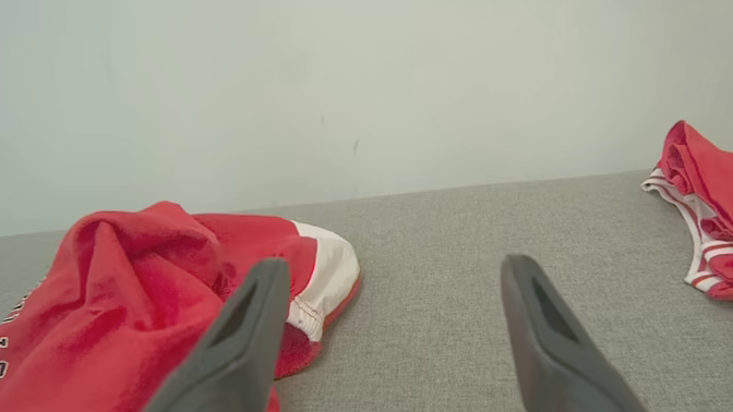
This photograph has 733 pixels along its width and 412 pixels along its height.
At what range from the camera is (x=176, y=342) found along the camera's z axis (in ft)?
0.685

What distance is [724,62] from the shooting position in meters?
0.535

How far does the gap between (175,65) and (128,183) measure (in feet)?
0.569

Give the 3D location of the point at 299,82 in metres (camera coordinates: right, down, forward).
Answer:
(-0.074, -0.139, 0.621)

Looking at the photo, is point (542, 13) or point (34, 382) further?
point (542, 13)

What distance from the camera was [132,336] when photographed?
0.213m

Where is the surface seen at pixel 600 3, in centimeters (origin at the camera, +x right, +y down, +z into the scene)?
(23.7, -20.6, 53.6)

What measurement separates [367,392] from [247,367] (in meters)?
0.189

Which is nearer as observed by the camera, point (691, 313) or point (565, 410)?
point (565, 410)

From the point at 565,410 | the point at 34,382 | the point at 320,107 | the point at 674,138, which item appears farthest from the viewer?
the point at 320,107

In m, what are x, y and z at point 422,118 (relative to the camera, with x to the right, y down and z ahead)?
(0.065, -0.100, 0.614)

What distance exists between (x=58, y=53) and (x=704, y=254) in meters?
0.690

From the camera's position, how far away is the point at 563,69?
567 mm

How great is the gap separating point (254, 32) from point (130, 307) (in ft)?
1.461

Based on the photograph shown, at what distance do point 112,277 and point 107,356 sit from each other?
35mm

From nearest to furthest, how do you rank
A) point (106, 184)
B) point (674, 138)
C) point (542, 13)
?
point (674, 138) → point (542, 13) → point (106, 184)

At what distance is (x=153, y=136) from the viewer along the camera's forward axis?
677 millimetres

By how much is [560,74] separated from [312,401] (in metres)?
0.456

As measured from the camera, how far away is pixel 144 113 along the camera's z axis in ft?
2.188

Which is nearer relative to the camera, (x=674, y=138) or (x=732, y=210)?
(x=732, y=210)

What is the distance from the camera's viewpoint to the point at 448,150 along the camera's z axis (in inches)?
24.53

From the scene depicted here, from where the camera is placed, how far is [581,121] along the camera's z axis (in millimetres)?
584

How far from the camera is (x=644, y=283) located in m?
0.293
